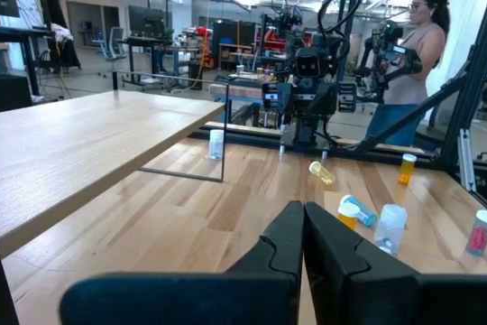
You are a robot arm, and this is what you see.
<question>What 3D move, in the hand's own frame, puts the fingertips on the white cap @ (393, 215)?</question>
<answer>right: 13.5 cm, down: 13.4 cm and forward: 23.7 cm</answer>
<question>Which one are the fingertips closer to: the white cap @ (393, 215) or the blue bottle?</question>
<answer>the white cap</answer>
